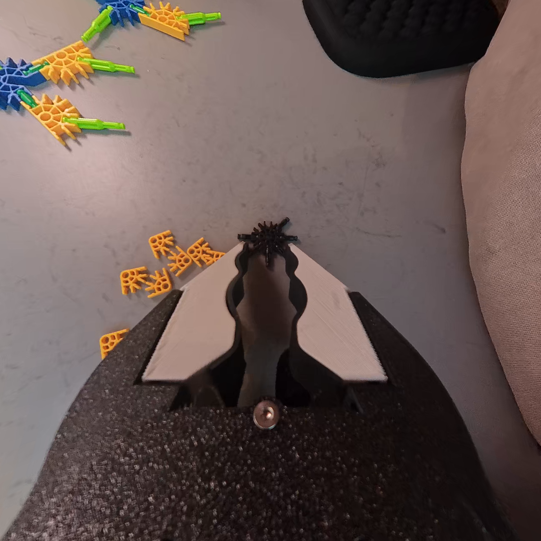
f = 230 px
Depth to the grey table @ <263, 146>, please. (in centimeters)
It's roughly 17.5 cm from the lens.
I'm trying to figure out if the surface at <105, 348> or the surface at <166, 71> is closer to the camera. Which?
The surface at <105, 348> is closer to the camera.
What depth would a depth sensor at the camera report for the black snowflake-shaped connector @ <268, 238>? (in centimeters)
15.4 cm, roughly.
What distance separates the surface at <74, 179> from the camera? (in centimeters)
Maybe 15.0 cm.
